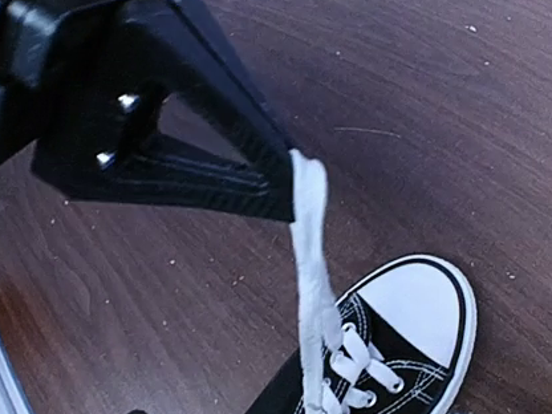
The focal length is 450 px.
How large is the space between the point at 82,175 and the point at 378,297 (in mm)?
177

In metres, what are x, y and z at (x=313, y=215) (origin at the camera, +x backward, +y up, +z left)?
(-0.135, -0.003, -0.011)

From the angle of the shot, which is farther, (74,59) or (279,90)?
(279,90)

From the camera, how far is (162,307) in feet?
1.040

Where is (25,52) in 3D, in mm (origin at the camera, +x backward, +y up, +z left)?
(-85, 34, 56)

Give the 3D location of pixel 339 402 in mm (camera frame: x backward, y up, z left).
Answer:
(-216, -101, -32)

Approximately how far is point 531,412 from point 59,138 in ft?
0.907

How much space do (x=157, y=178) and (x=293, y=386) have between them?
0.154 meters

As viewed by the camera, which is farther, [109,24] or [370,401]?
[370,401]

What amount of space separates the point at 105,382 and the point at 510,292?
11.26 inches

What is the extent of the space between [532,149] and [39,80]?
1.112 ft

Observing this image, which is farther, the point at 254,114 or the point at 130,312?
the point at 130,312

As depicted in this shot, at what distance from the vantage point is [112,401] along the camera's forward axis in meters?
0.286

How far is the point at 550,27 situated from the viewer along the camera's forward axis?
379 millimetres

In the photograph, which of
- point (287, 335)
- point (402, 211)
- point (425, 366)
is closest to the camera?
point (425, 366)

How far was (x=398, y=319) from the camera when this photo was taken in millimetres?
237

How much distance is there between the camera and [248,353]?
284 millimetres

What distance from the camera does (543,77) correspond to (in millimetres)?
347

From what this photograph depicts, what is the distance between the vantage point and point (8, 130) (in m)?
0.100

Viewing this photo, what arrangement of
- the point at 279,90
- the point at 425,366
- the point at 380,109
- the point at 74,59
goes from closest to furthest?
the point at 74,59
the point at 425,366
the point at 380,109
the point at 279,90

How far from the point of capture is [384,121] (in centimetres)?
36.0

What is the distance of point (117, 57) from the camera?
0.107 metres

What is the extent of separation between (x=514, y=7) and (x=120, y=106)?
17.97 inches
